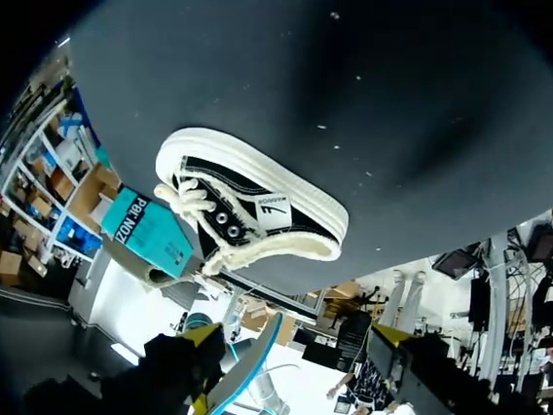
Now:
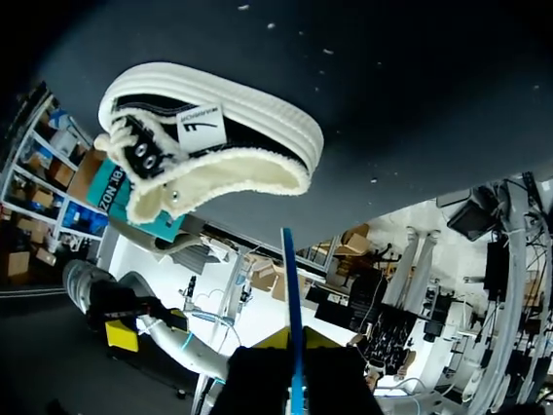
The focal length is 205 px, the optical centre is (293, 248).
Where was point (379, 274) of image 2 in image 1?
[366, 316]
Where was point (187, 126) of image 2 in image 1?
[264, 208]
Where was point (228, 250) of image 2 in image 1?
[221, 290]
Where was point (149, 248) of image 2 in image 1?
[142, 279]
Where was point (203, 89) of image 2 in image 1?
[276, 178]
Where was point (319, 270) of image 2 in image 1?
[310, 312]
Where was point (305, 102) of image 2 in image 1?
[342, 198]
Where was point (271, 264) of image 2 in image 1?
[263, 306]
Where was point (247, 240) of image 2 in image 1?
[246, 283]
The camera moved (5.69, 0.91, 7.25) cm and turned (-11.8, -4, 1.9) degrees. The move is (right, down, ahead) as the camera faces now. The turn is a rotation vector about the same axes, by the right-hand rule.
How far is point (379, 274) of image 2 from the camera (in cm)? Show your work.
In image 1: (366, 316)
Lens distortion: too large to triangulate
Estimated depth ≈ 241.2 cm
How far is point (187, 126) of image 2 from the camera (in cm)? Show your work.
In image 1: (264, 208)
Lens distortion: too large to triangulate
Estimated depth ≈ 11.0 cm
